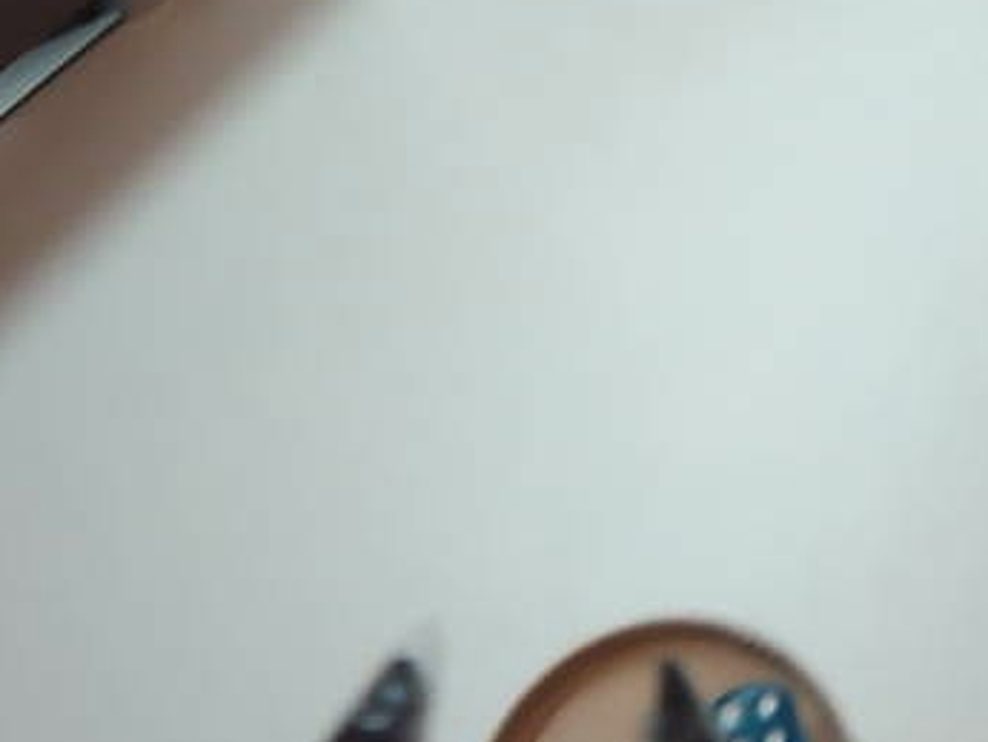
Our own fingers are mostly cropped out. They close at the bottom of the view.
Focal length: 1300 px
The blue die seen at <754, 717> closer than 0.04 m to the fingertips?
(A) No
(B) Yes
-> A
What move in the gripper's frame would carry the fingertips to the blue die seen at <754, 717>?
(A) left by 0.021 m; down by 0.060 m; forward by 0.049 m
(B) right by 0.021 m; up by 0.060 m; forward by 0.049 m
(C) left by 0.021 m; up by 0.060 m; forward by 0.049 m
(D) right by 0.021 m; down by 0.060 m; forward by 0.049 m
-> D
